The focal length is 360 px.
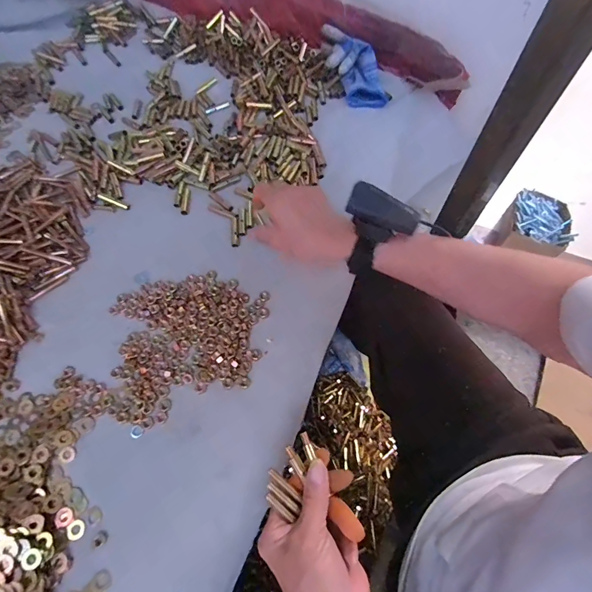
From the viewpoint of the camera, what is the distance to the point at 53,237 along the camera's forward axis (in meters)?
0.486

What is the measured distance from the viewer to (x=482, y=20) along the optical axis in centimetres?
55.9

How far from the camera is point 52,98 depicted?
0.651 meters

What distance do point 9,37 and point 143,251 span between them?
0.671 metres

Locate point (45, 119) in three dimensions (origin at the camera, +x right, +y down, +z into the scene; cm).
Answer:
(-44.2, -31.2, 62.7)

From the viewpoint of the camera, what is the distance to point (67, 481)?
1.226ft

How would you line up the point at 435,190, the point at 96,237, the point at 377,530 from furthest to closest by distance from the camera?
the point at 435,190
the point at 377,530
the point at 96,237

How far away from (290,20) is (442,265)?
59.0 cm

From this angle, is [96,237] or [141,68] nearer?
[96,237]

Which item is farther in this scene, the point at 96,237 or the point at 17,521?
the point at 96,237

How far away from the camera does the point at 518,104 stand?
682 millimetres

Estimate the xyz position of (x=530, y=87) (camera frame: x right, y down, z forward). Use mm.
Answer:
(431, -384, 654)

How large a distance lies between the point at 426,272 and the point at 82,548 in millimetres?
436

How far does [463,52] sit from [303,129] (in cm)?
31.4

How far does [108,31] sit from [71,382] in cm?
73.9

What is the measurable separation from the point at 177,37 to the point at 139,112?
244mm

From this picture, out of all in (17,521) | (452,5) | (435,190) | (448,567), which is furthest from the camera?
(435,190)

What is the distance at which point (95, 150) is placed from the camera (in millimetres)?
575

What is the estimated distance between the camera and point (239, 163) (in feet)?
1.836

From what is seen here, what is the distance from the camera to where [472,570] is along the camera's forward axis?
27.8cm

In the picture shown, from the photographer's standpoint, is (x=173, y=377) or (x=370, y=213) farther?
(x=173, y=377)

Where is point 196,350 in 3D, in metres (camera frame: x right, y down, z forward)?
(-0.119, 0.065, 0.425)

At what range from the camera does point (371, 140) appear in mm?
612
